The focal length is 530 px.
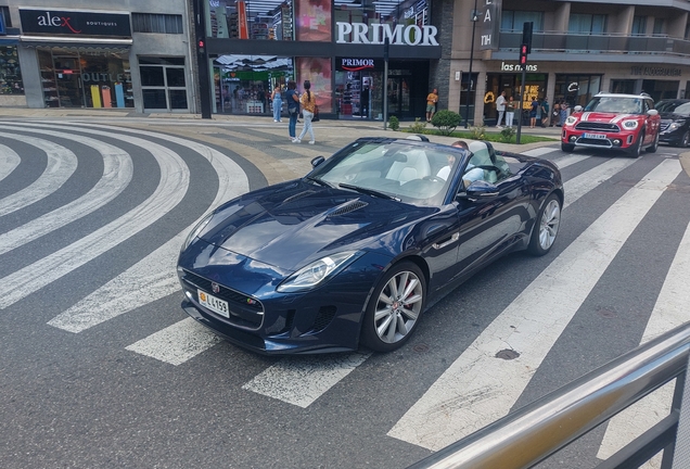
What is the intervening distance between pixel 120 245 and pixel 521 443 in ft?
20.5

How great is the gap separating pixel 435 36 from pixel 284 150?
19677 mm

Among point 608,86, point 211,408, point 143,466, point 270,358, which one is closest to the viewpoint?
point 143,466

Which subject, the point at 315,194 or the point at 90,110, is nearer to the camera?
the point at 315,194

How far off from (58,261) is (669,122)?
21156 mm

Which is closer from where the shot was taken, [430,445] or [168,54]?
[430,445]

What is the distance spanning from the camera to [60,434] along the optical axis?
300 cm

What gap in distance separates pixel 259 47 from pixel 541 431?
28.4 m

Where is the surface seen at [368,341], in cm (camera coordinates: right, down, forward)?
(17, 77, 385)

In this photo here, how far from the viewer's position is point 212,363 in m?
3.80

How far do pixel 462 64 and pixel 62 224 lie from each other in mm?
27377

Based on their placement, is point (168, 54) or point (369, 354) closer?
point (369, 354)

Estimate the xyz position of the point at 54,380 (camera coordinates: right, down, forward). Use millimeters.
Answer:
(-1931, 971, 3547)

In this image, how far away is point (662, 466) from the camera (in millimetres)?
1476

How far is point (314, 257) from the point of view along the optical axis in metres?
3.69

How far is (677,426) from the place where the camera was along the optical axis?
1.46 m

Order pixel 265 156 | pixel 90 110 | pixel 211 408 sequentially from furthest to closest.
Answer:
1. pixel 90 110
2. pixel 265 156
3. pixel 211 408

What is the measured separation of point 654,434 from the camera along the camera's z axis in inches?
57.6

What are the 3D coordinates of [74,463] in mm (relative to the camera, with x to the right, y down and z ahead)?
(-1409, 1189, 2775)

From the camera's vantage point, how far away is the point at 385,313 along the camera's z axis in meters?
3.94

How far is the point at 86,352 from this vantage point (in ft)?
12.9

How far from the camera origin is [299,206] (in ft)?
14.9

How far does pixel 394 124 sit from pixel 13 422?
1952cm
